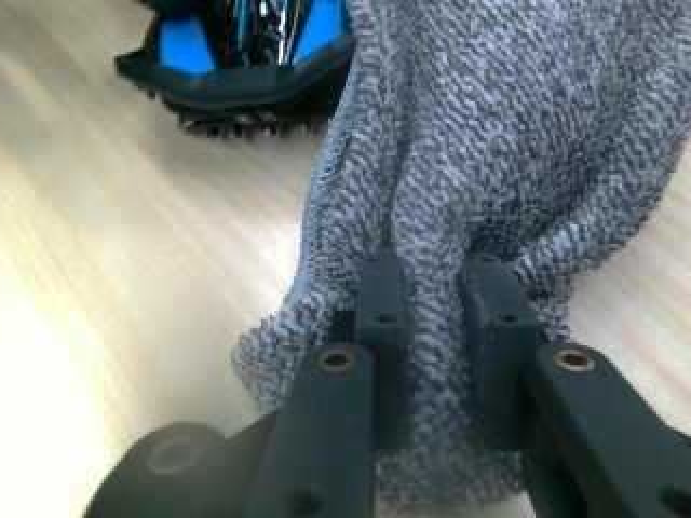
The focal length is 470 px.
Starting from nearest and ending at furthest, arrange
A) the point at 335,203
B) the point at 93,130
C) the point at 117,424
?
1. the point at 335,203
2. the point at 117,424
3. the point at 93,130

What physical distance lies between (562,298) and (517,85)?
0.045m

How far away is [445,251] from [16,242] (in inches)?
5.29

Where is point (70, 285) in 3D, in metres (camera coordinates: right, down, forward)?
(-0.078, 0.008, 0.141)

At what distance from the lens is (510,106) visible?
8.4 cm

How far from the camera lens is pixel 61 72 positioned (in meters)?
0.177

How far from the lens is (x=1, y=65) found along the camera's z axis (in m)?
0.182

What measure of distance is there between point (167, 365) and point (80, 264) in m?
0.043

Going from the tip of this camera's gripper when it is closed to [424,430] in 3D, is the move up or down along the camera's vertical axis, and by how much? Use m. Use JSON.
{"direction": "down", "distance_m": 0.021}

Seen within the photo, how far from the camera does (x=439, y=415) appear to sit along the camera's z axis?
0.075m

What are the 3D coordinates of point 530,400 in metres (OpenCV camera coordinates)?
(0.027, 0.021, 0.066)

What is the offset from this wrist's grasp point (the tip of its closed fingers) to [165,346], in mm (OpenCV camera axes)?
(-67, 17, 19)

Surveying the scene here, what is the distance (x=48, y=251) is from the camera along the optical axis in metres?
0.147

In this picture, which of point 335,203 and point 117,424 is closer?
point 335,203

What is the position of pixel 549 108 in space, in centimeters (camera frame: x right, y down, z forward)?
(3.8, -2.8, 8.5)

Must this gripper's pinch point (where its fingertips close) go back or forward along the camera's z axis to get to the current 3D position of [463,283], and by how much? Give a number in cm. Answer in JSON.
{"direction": "back", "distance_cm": 3.0}

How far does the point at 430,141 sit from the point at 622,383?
0.052 m

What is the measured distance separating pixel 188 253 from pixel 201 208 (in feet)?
0.049

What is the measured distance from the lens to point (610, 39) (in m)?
0.088

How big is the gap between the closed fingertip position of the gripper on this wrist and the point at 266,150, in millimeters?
72

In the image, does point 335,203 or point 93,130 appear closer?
point 335,203

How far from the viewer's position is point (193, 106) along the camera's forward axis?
124mm

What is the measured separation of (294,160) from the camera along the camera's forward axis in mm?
149

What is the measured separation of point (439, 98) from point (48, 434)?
124mm

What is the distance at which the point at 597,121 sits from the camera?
86 millimetres

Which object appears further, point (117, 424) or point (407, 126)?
point (117, 424)

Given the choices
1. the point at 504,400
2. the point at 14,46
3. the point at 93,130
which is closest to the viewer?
the point at 504,400
